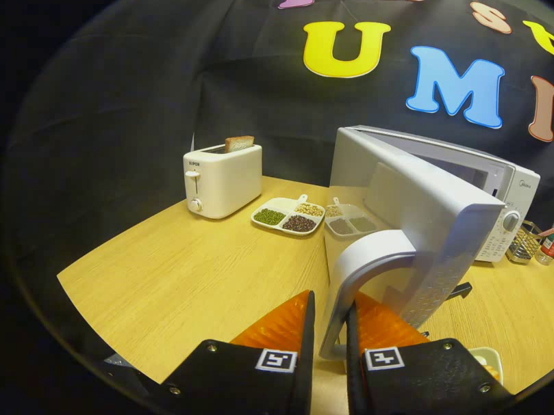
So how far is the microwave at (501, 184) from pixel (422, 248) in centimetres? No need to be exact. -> 37 centimeters.
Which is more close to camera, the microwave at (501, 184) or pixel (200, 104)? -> The microwave at (501, 184).
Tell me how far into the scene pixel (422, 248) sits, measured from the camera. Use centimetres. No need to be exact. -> 9 centimeters.
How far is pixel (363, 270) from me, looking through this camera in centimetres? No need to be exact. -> 10 centimeters.
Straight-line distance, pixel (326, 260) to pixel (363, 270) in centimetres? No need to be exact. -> 29 centimeters.
